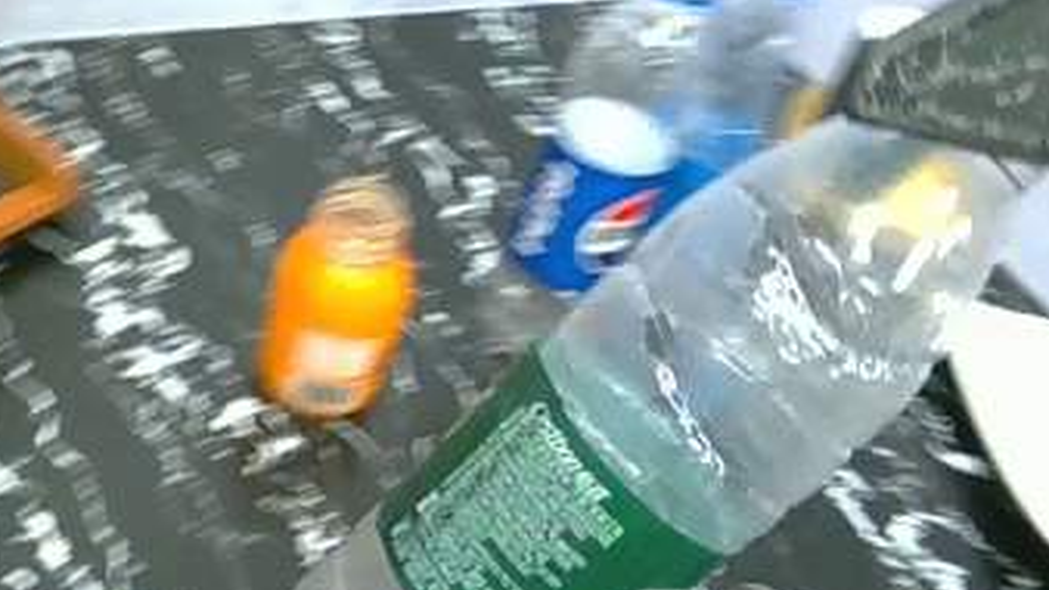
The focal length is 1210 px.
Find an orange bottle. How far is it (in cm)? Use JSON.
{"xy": [336, 305], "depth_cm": 55.2}
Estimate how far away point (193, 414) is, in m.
0.593
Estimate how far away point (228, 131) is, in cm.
74.0
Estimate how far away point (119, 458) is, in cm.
56.6
